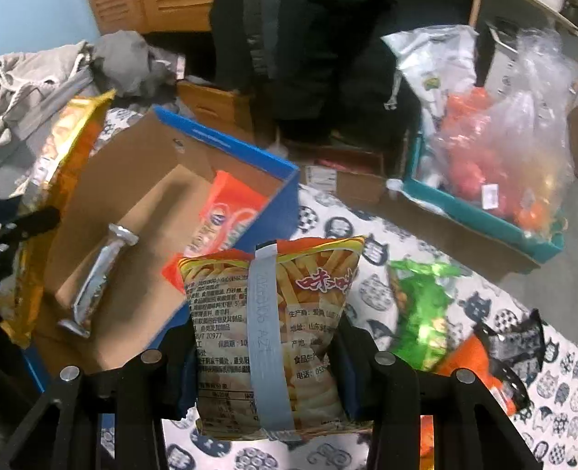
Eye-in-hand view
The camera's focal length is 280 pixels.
1. What's the z-distance of the surface at (343, 281) from the camera in metres? Roughly is fine.
roughly 0.10 m
2. Please tell me the depth of the surface at (475, 340) as seen from the camera. Answer in metres. Roughly is fine.
roughly 0.19 m
3. Compute the depth of the surface at (323, 264) in camera coordinates. Answer in metres. Roughly is fine.
roughly 0.10 m
4. Can you tell how far the surface at (439, 208) is from the camera in metres? Roughly is fine.
roughly 0.41 m
5. How far does the surface at (150, 373) lie from the point of view of this shot in metres? Roughly is fine.
roughly 0.07 m
6. distance from camera to the surface at (387, 362) in metres? Roughly is fine.
roughly 0.07 m
7. What's the camera's distance to the surface at (165, 181) in metres? Roughly is fine.
roughly 0.39 m
8. Report the point-to-point distance between the surface at (323, 264) and the surface at (343, 281). Answer in metres. Roughly is fine.
roughly 0.01 m
